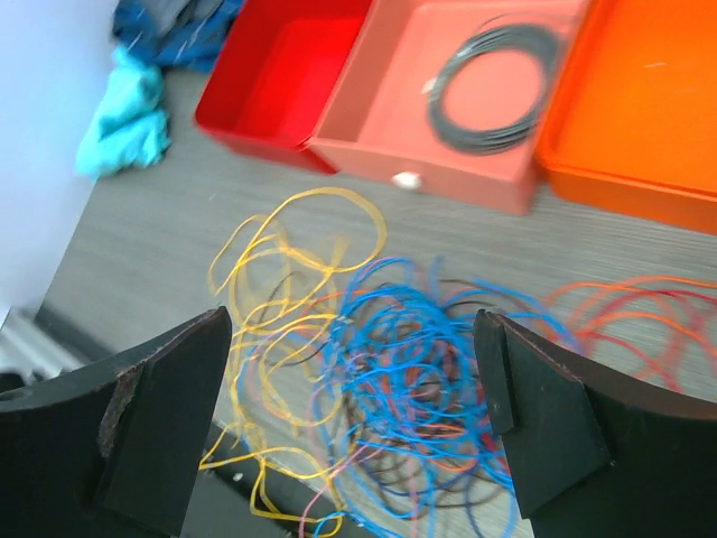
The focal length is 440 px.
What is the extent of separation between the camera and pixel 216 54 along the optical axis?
21.25 inches

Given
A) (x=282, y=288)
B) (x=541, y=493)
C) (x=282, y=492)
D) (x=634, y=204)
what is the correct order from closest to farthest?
(x=541, y=493) < (x=634, y=204) < (x=282, y=492) < (x=282, y=288)

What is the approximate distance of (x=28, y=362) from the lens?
2.005 feet

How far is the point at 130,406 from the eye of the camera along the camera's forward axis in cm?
8.6

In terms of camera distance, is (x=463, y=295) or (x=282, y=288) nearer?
(x=463, y=295)

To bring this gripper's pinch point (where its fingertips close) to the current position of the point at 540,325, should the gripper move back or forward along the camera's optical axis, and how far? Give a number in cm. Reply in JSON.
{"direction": "forward", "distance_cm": 16.0}

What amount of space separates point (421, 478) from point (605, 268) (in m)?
0.198

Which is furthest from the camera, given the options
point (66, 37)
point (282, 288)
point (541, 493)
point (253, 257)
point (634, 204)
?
point (66, 37)

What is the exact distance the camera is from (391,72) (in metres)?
0.432

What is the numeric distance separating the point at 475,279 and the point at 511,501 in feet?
0.511

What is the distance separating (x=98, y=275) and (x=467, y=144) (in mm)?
513

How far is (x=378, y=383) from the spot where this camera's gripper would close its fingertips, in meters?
0.206

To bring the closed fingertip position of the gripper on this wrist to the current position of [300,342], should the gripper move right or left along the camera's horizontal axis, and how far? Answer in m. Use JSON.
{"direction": "left", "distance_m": 0.052}

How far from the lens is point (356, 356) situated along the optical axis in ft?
1.206

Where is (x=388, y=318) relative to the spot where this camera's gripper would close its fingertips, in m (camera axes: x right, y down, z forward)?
(0.026, 0.024, 0.218)

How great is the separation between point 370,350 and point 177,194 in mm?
345

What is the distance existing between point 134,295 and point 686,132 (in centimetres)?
57.3

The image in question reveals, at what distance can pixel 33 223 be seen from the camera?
671 mm

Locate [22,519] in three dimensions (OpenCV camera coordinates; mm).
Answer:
(-50, 37, 64)

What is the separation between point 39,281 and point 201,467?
19.16 inches

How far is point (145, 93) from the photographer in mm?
564

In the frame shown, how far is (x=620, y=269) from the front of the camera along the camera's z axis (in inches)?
11.65

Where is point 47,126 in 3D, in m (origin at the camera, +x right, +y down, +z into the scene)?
(-0.471, -0.214, 0.653)

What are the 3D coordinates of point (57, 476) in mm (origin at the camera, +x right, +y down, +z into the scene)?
(-46, 32, 66)

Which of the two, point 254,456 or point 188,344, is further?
point 254,456

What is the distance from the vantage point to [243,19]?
1.621 ft

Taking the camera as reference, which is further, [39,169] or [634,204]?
[39,169]
